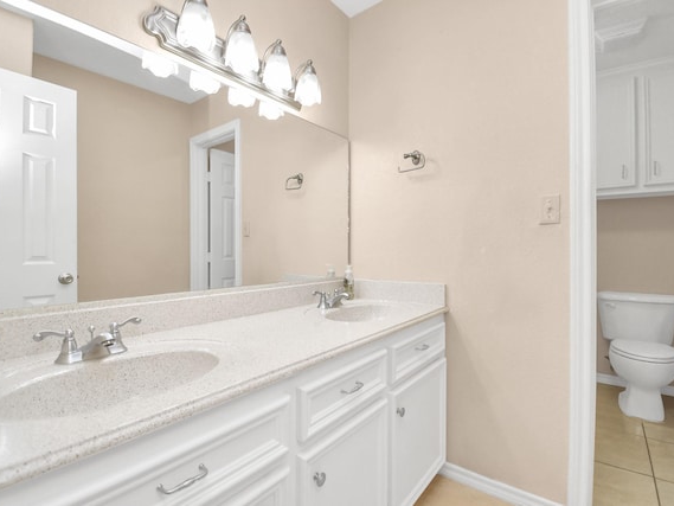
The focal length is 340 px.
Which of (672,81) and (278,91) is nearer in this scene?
(278,91)

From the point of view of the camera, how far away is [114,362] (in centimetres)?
82

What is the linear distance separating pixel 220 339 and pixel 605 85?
3225 mm

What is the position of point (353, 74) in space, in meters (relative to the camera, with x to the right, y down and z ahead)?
(0.09, -1.03, 2.00)

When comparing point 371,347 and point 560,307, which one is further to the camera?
point 560,307

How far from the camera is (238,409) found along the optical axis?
0.70 m

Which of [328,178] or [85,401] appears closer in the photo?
[85,401]

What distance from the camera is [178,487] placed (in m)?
0.59

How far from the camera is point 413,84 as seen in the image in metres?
1.77

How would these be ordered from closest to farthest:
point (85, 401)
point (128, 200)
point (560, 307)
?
1. point (85, 401)
2. point (128, 200)
3. point (560, 307)

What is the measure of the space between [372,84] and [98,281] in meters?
1.64

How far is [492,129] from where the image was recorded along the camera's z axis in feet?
5.09

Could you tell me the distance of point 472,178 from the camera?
5.23 ft

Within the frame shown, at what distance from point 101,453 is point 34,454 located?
0.08m

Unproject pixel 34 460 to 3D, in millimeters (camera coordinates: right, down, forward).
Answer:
(-389, 267, 431)

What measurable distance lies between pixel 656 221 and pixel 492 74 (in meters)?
2.05

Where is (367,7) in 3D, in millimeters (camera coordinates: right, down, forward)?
(169, -1372, 1938)

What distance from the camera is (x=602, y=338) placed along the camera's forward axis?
9.20 ft

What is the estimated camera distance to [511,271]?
59.2 inches

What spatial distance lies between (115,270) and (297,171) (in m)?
0.99

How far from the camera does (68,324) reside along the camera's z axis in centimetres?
90

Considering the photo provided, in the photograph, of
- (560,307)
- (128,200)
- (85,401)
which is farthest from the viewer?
(560,307)

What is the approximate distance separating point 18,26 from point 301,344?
3.64 feet
